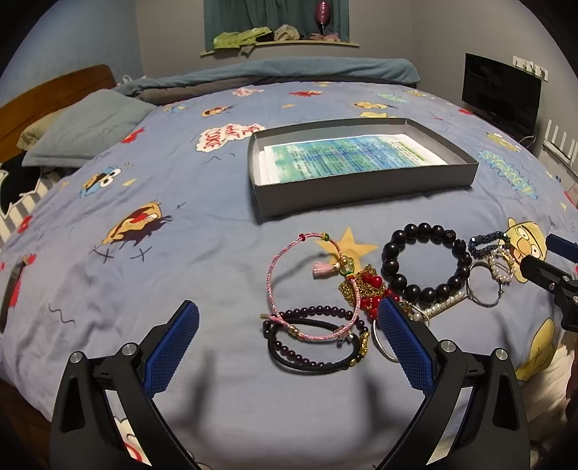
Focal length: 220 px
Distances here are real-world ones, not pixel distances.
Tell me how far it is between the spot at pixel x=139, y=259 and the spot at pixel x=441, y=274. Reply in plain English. Close to 285 millimeters.
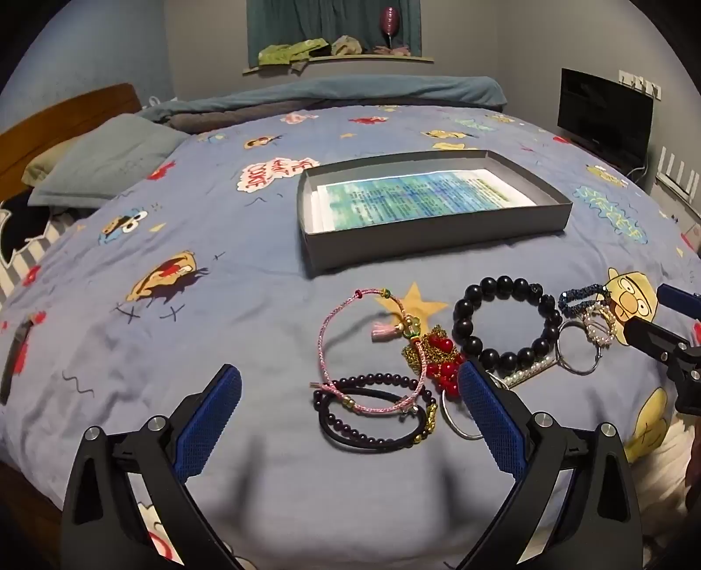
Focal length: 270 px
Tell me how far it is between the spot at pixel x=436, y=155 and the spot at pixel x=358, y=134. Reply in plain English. Close to 331 millimeters.
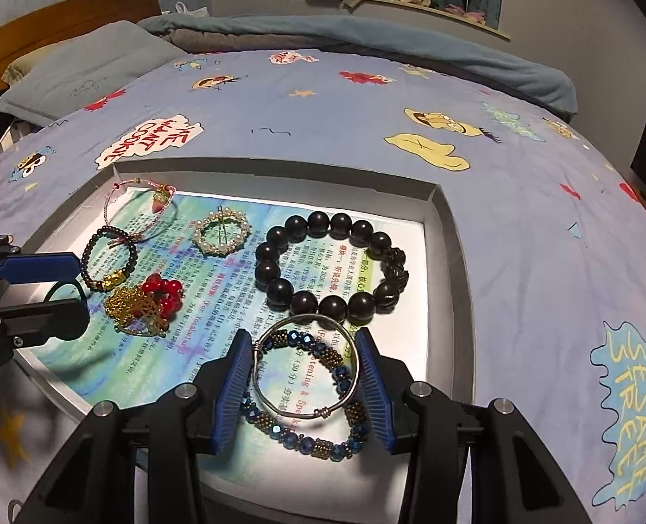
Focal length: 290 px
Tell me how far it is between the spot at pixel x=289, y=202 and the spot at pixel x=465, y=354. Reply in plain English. Close to 158 millimeters.
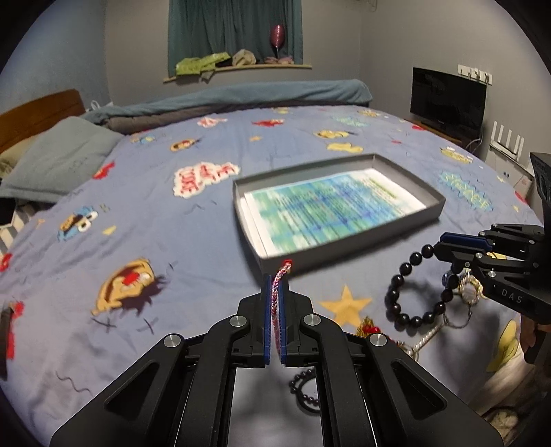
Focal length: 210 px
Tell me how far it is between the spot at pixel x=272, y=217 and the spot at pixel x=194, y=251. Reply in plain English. Close to 118 millimeters.
